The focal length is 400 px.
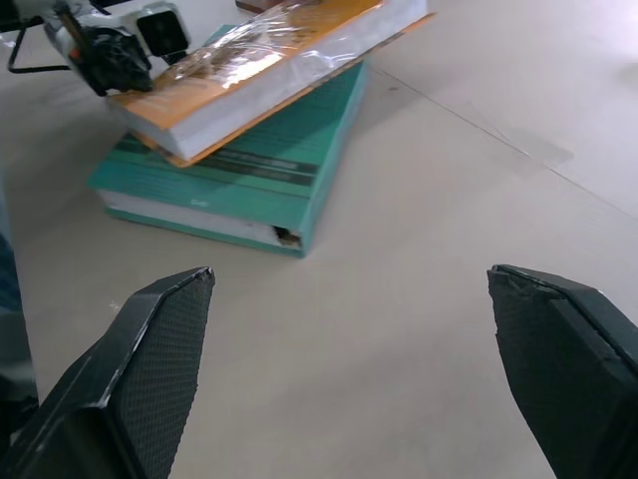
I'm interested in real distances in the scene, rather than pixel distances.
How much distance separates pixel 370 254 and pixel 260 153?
11.2 cm

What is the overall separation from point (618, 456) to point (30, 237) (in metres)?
0.373

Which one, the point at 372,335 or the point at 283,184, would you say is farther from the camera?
the point at 283,184

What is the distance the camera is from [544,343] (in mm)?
74

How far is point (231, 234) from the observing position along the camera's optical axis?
0.272 m

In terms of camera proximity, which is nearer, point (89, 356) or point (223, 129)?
point (89, 356)

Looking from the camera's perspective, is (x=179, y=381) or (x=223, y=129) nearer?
(x=179, y=381)

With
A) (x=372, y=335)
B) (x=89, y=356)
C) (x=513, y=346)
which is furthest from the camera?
(x=372, y=335)

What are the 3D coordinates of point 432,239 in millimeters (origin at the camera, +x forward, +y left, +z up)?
(260, -79, 1)

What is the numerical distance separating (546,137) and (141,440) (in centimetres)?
35.7

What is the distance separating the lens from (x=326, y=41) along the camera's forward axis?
0.272 metres

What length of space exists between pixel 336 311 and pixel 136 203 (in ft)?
0.550

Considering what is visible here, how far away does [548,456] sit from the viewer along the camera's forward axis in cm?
7.3

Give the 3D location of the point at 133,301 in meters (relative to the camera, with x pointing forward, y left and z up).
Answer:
(0.074, 0.034, -0.011)

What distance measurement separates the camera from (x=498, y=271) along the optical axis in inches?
3.79

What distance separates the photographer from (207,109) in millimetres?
245

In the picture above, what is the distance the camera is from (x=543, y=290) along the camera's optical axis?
0.077 metres

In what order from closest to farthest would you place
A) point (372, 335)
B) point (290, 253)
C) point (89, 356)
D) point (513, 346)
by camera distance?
point (89, 356) < point (513, 346) < point (372, 335) < point (290, 253)

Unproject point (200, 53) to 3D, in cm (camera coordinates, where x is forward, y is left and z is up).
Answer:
(32.4, 9.4, 15.7)

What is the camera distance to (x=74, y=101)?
0.444 meters

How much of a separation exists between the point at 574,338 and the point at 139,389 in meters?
0.073

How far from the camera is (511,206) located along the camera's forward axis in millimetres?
273

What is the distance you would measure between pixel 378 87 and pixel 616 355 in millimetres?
372
